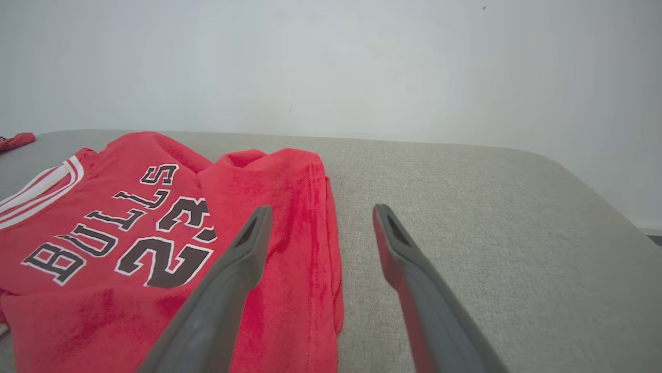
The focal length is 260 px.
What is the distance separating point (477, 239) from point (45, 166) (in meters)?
0.565

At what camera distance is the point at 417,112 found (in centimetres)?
56.4

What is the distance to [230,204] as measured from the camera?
22.4 centimetres

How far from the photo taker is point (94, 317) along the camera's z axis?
0.159 meters

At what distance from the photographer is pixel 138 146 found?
318 mm

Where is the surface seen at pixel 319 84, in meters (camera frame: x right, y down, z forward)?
(-0.028, -0.268, 0.560)

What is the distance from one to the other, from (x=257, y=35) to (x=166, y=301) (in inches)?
21.59

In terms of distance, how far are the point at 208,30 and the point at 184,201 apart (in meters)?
0.469

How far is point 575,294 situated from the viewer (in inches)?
7.59

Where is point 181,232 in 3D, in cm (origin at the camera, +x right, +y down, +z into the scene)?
(-13.7, 2.4, 22.9)

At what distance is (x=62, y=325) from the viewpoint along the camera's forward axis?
150mm

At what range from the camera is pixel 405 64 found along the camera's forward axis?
0.515 meters

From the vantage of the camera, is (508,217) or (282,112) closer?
(508,217)

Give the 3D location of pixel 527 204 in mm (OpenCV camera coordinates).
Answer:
(222, -2, 285)

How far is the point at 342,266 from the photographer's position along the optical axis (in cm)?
21.0

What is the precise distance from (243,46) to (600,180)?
2.876 feet

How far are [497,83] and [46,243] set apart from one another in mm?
716

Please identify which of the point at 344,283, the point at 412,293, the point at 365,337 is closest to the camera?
the point at 412,293

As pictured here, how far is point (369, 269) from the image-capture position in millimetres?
208

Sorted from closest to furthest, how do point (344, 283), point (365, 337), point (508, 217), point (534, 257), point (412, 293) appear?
1. point (412, 293)
2. point (365, 337)
3. point (344, 283)
4. point (534, 257)
5. point (508, 217)

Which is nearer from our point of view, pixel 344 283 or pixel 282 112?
pixel 344 283

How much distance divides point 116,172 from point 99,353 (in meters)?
0.236

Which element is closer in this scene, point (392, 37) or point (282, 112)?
point (392, 37)
